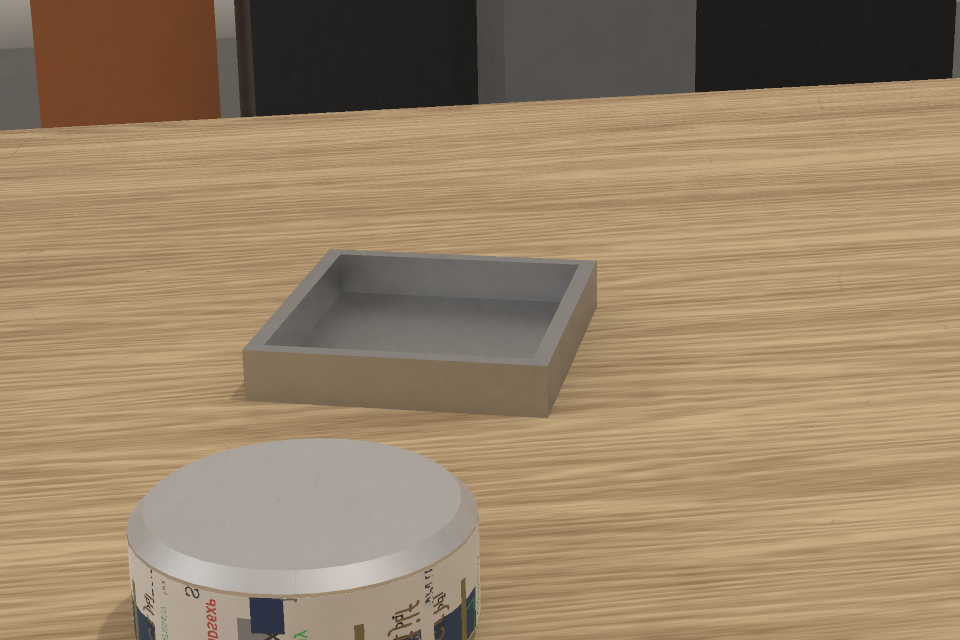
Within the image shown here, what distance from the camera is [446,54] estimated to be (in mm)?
2553

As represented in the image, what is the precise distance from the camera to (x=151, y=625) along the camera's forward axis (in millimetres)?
495

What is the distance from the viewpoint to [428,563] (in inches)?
19.13

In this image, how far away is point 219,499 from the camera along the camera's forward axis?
1.682 feet

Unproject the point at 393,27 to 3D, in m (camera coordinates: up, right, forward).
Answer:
(0.350, -0.104, 2.532)

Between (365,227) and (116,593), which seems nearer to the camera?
(116,593)

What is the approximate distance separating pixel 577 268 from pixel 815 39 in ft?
10.28

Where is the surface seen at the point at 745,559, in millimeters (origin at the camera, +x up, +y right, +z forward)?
(-63, 70, 556)

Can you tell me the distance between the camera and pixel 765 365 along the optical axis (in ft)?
2.26

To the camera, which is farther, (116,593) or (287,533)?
(116,593)

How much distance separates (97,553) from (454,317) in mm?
200

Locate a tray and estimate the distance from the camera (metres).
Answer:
(430,322), 0.726 metres

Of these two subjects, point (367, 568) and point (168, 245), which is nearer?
point (367, 568)

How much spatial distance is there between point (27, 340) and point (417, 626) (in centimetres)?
28.4

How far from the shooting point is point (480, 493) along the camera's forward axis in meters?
0.60

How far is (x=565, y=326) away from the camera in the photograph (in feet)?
2.23

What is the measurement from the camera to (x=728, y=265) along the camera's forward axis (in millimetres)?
789

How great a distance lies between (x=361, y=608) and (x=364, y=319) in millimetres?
262
